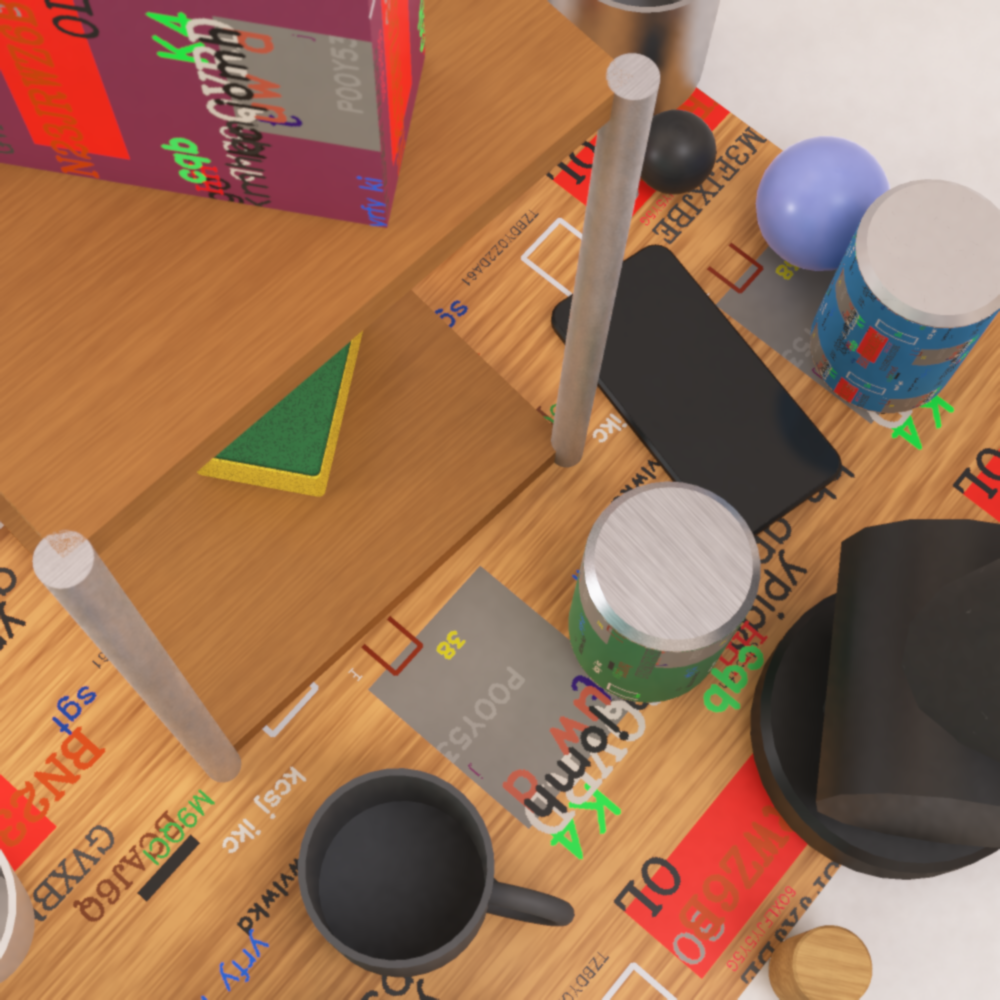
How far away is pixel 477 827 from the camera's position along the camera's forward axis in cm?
69.1

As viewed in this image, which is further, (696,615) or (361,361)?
(361,361)

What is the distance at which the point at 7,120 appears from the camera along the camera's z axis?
1.530 feet

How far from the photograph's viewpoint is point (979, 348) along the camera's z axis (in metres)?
0.84

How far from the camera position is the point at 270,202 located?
48.5 cm

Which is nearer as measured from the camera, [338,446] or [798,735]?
[798,735]

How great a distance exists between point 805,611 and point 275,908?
0.28m

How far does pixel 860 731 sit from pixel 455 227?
0.28m

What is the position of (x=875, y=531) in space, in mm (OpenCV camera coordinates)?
(153, 13, 672)

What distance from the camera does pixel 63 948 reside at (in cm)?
73.6

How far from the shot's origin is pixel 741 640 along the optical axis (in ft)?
2.59

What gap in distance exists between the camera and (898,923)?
74.9 centimetres

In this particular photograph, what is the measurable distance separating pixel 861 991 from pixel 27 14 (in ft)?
1.64

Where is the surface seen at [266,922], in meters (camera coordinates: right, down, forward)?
(-0.105, 0.190, 0.742)

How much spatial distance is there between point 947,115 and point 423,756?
442mm

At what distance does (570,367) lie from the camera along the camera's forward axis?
2.310 feet

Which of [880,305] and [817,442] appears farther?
[817,442]
